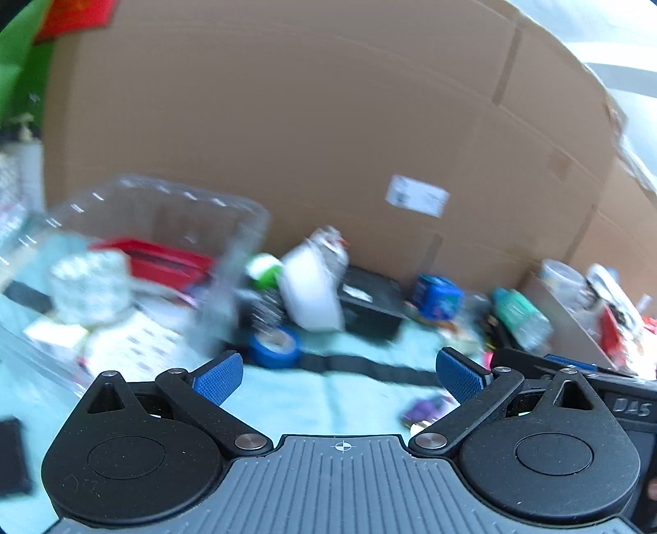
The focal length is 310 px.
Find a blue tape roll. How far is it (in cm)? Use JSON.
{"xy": [279, 351], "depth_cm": 31.4}
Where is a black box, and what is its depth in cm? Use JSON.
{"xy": [370, 297], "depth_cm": 39.4}
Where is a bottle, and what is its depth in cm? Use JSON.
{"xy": [528, 325], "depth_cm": 40.3}
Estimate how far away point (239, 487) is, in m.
0.045
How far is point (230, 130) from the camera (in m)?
0.338
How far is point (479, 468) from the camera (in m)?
0.048
